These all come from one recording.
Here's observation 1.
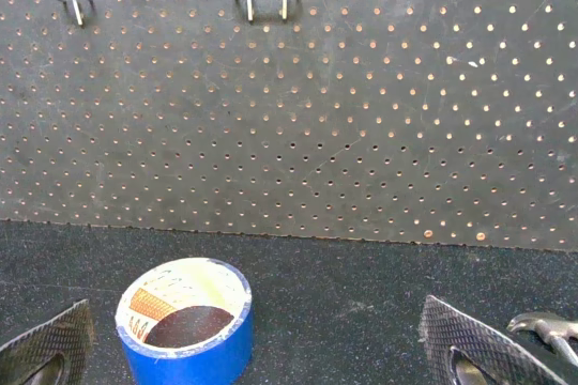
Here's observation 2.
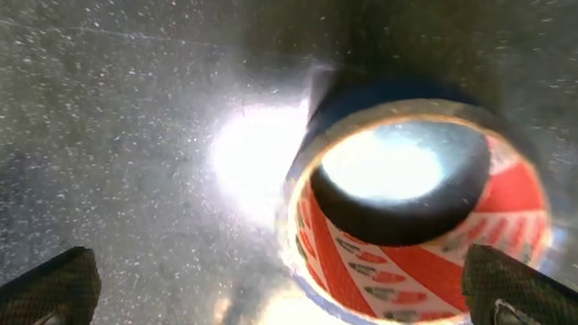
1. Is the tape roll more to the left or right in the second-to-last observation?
left
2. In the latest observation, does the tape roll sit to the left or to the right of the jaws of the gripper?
right
